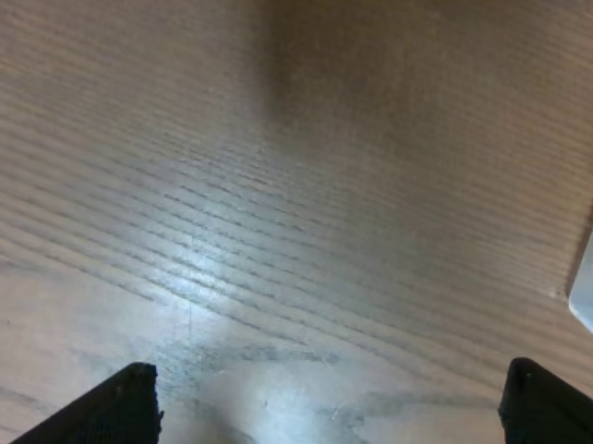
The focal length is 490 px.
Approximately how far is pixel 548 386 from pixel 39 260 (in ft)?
0.699

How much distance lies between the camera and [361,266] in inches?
8.92

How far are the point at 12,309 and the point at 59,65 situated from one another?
0.368ft

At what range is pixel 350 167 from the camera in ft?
0.704

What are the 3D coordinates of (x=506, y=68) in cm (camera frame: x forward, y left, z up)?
(20.4, -9.0, 6.6)

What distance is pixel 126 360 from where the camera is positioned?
23.7 cm

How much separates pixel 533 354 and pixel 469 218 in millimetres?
82

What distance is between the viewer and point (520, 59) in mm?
203

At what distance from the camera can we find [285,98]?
0.678ft

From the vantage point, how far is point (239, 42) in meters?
0.201

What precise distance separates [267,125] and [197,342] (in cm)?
10.7

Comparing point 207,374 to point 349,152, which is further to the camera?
point 207,374

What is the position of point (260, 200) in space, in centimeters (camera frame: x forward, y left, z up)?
(21.8, 1.6, 1.0)

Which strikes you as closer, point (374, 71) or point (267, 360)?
point (374, 71)

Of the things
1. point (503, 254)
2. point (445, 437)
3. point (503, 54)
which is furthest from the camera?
point (445, 437)

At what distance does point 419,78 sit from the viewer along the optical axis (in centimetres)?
20.5

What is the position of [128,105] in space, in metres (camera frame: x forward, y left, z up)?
(0.207, 0.070, 0.048)

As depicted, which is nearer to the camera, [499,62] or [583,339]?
[499,62]

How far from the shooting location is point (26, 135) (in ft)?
0.686

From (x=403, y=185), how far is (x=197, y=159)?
9.1cm

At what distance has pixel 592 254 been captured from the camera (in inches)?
8.85

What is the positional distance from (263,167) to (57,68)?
9.2 cm

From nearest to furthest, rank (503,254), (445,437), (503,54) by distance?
1. (503,54)
2. (503,254)
3. (445,437)
